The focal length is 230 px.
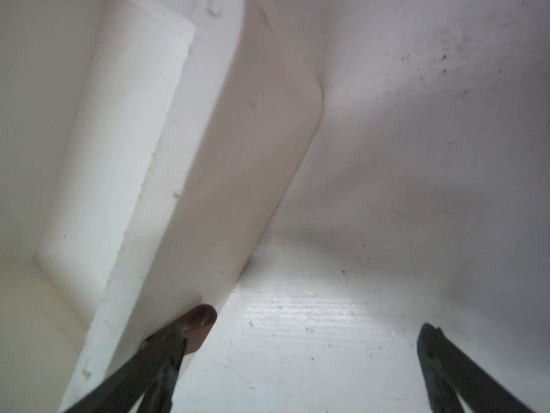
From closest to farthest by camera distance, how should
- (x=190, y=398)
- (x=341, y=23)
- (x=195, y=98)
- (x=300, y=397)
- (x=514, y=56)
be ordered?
(x=195, y=98) < (x=514, y=56) < (x=341, y=23) < (x=300, y=397) < (x=190, y=398)

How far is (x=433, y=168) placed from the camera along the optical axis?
10.3 centimetres

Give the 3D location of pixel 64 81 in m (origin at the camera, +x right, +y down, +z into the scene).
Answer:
(-0.148, -0.083, 0.179)

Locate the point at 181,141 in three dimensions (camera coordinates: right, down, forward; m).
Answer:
(-0.025, -0.017, 0.067)

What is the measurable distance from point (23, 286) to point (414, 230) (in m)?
0.304

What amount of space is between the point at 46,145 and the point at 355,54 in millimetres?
229

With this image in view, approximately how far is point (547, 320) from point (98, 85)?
0.961 feet

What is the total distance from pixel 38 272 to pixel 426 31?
338mm

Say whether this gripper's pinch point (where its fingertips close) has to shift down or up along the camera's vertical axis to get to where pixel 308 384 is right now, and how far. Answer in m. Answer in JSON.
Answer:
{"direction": "down", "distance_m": 0.050}

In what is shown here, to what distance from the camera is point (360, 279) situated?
0.122 meters

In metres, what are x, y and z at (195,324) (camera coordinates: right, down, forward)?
(-0.038, 0.054, 0.119)

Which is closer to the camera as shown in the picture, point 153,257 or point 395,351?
point 153,257

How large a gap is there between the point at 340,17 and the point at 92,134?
191 millimetres

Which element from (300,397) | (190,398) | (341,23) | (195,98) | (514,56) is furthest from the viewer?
(190,398)

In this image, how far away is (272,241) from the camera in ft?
0.466

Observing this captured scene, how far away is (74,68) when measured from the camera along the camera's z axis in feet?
0.587

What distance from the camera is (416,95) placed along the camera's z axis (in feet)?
0.341

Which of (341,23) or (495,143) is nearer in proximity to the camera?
(495,143)

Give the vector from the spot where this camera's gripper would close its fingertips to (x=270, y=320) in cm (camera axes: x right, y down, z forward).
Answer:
(-1.2, 1.6, 5.2)

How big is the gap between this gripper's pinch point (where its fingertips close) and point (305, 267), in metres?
0.044

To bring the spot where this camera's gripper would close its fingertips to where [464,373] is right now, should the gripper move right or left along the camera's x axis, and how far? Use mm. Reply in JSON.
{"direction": "right", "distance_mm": 47}

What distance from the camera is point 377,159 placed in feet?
0.372

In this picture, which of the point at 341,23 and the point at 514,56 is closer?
the point at 514,56

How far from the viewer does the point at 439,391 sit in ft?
0.251

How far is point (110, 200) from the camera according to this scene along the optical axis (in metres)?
0.189

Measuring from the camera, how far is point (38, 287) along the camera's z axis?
22.2 cm

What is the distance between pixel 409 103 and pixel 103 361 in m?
0.161
